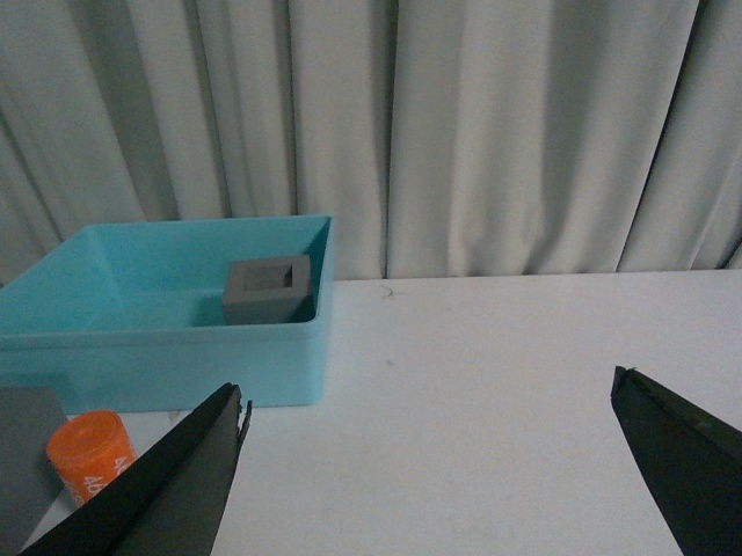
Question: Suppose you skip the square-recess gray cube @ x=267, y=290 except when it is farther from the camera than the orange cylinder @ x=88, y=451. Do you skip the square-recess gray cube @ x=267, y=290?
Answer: no

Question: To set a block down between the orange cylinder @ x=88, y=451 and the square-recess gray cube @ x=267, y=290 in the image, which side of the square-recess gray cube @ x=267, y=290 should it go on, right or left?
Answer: left

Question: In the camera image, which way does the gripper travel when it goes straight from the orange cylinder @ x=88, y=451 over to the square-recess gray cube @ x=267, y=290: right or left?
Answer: right

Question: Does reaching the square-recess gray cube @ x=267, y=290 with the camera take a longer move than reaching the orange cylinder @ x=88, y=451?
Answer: yes

